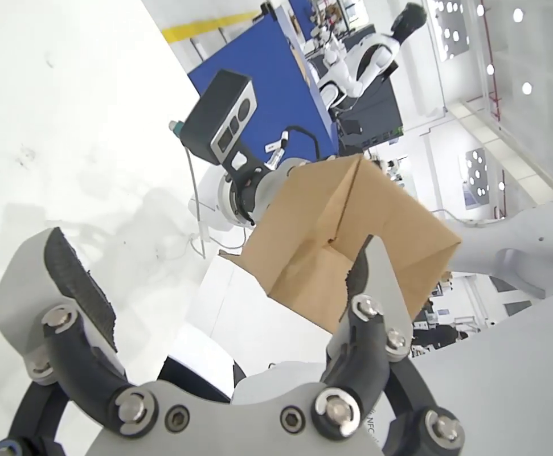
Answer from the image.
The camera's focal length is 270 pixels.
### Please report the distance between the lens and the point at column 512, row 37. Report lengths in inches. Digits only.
195.3

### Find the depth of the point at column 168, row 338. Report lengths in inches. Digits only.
13.8

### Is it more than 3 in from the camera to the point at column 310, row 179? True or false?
True

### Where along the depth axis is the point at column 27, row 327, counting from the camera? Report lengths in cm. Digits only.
6.3

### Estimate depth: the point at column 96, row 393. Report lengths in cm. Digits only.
5.6

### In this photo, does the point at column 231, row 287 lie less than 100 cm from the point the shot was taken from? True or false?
False

